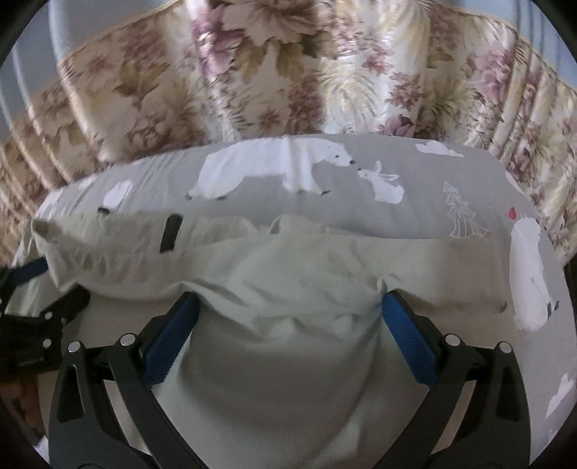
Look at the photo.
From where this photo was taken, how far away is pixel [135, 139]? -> About 308 millimeters.
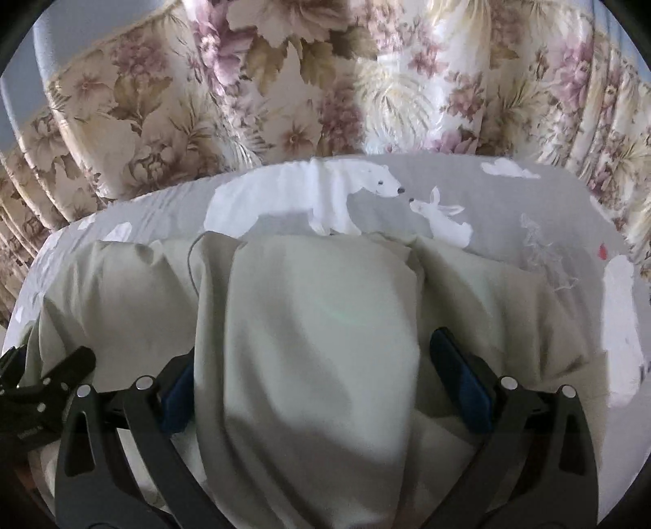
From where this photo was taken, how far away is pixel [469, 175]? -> About 196 millimeters.
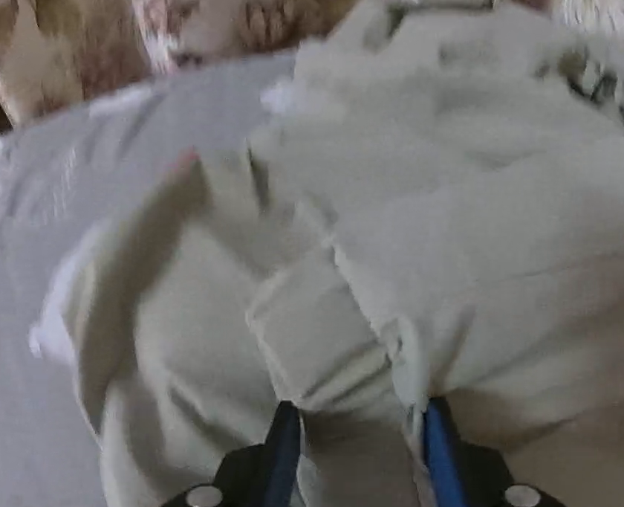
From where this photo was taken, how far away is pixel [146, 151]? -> About 283 millimeters.
